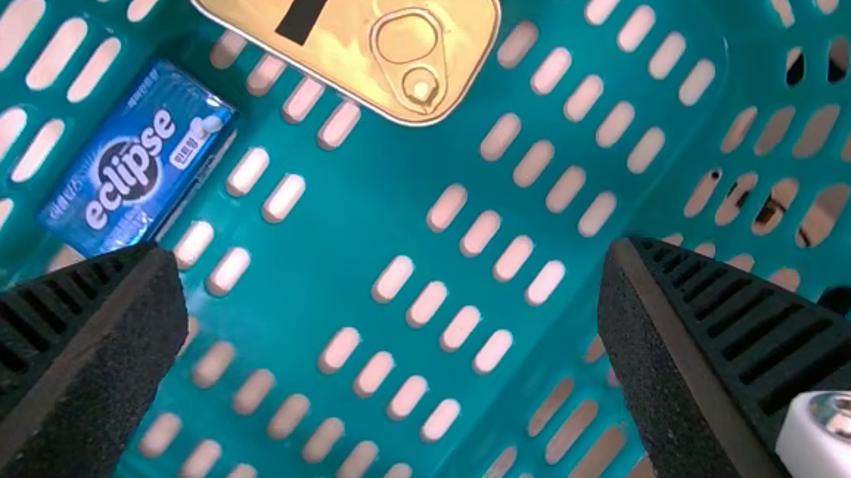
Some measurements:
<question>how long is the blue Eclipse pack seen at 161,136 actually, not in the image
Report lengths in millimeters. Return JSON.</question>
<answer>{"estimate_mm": 74}</answer>
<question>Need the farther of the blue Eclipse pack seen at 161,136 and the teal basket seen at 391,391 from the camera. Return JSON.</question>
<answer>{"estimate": "teal basket"}</answer>
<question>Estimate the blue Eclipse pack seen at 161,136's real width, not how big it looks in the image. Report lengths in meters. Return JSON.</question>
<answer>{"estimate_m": 0.038}</answer>
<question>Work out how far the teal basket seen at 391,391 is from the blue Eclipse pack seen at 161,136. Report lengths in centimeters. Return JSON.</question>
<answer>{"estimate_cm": 13.7}</answer>
